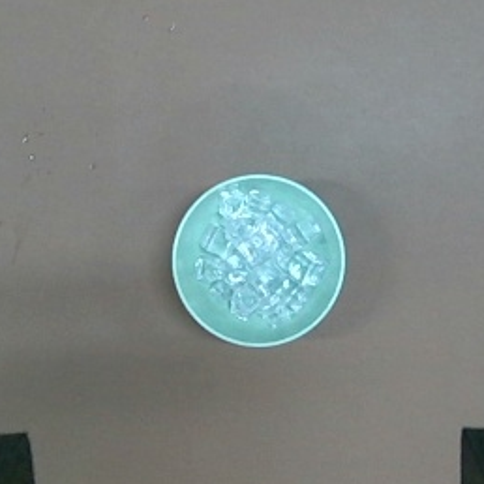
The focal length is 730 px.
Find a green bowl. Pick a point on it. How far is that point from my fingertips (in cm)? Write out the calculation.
Where the fingertips would meet: pixel (247, 443), depth ≈ 16.4 cm
Green bowl: pixel (209, 308), depth ≈ 58.6 cm
Forward = object depth - fingertip depth = 58.6 - 16.4 = 42.2 cm
Right of the fingertips ≈ -5.8 cm
Down from the fingertips ≈ 4.5 cm
Distance = √(forward² + right² + down²) = √(42.2² + (-5.8)² + 4.5²) = 42.8 cm
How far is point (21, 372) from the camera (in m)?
0.617
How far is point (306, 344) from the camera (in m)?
0.622
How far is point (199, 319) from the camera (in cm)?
57.3
